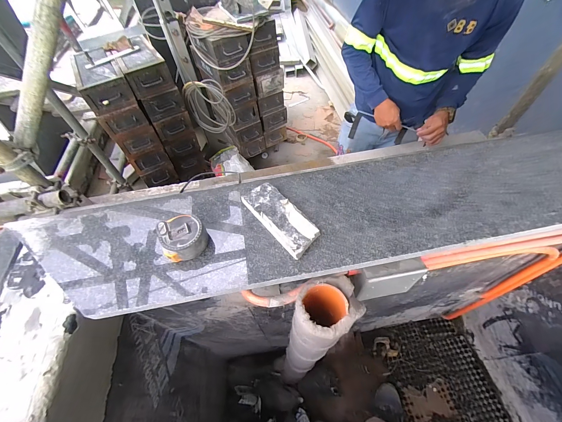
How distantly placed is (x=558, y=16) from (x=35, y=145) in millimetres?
2093

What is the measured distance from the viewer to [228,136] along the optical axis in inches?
84.66

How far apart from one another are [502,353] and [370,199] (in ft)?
3.878

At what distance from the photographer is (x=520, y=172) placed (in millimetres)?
470

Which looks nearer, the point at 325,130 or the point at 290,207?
the point at 290,207

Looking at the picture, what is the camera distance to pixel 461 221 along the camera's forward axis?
0.418 meters

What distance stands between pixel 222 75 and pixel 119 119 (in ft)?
2.136

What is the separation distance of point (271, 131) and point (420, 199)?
5.800 feet

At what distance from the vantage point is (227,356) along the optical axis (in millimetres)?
1116

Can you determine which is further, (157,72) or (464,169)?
(157,72)

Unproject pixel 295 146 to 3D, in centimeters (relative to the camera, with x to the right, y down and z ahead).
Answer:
(13.6, -60.0, 234.0)

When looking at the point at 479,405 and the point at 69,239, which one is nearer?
the point at 69,239

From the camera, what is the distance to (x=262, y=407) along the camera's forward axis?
3.440ft

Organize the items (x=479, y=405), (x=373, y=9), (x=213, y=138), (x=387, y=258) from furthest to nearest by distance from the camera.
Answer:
(x=213, y=138), (x=479, y=405), (x=373, y=9), (x=387, y=258)

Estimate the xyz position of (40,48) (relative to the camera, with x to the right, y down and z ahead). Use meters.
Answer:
(-0.589, -0.397, 0.612)

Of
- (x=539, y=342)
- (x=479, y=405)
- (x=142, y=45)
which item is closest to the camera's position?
(x=539, y=342)

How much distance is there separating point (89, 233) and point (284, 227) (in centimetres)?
35.2

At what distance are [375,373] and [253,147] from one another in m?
1.693

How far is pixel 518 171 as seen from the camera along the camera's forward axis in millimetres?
472

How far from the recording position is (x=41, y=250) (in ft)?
1.423

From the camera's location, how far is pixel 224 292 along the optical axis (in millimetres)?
377

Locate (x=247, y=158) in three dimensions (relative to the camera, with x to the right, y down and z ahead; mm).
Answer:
(-271, -424, 2024)

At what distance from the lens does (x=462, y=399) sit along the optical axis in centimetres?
114.3
